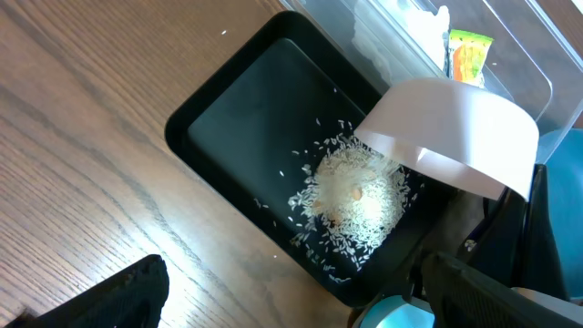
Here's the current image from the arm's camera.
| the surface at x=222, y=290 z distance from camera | 312 mm |
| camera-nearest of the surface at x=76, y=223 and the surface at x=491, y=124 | The surface at x=491, y=124 |
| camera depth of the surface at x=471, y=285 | 70 mm |
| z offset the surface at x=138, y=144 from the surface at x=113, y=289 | 228 mm |
